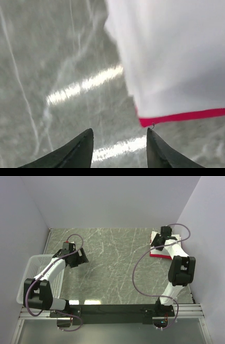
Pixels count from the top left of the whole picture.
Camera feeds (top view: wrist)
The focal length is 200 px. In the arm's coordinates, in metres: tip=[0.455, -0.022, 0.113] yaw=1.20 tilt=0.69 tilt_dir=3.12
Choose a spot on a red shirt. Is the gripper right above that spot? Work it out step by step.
Red shirt: at (216, 114)
Going straight down, the gripper lands at: (137, 115)
Error right in the picture ≈ 0.076 m
Error up in the picture ≈ 0.001 m
Picture right, in the arm's axes = (cos(yaw), sin(yaw)) = (cos(1.20), sin(1.20)) = (0.362, 0.932)
Picture up, in the arm's axes = (-sin(yaw), cos(yaw)) = (-0.932, 0.362)
Move = error right × picture right + error up × picture up = 0.076 × (0.362, 0.932) + 0.001 × (-0.932, 0.362) = (0.027, 0.071) m
Target = tip + move = (0.455, -0.022) + (0.027, 0.071) = (0.482, 0.049) m
Distance to move = √(0.027² + 0.071²) = 0.076 m
Lined up (within 0.02 m)? 0.076 ≥ 0.02, so no
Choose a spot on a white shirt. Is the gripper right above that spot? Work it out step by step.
White shirt: at (200, 44)
Going straight down, the gripper lands at: (137, 115)
Error right in the picture ≈ 0.054 m
Error up in the picture ≈ 0.066 m
Picture right, in the arm's axes = (cos(yaw), sin(yaw)) = (cos(1.20), sin(1.20)) = (0.362, 0.932)
Picture up, in the arm's axes = (-sin(yaw), cos(yaw)) = (-0.932, 0.362)
Move = error right × picture right + error up × picture up = 0.054 × (0.362, 0.932) + 0.066 × (-0.932, 0.362) = (-0.042, 0.074) m
Target = tip + move = (0.455, -0.022) + (-0.042, 0.074) = (0.413, 0.052) m
Distance to move = √((-0.042)² + 0.074²) = 0.085 m
Lined up (within 0.02 m)? 0.085 ≥ 0.02, so no
